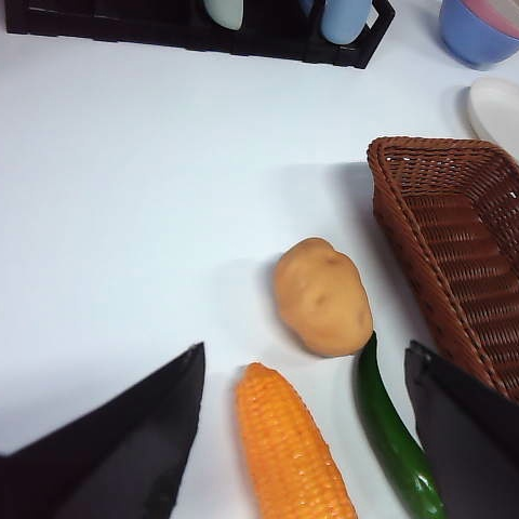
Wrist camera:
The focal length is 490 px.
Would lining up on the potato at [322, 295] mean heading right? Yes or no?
Yes.

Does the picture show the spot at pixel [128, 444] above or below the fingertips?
Below.

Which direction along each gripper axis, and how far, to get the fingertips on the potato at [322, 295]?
Right by 1.0 cm, down by 7.0 cm, forward by 20.3 cm.

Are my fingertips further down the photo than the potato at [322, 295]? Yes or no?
Yes.

